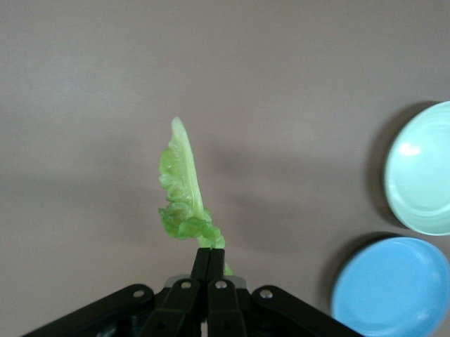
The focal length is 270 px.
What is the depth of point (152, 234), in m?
0.373
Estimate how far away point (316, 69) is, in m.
0.365
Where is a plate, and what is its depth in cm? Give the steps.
Pixel: (418, 163)
Opposite edges: (417, 115), (417, 231)
Size in the image = 231 − 115 = 116 px
Physical size ≈ 17.2 cm
Distance from the camera = focal length × physical size / size in the image = 270 × 17.2 / 116 = 40.0 cm
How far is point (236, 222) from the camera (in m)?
0.388
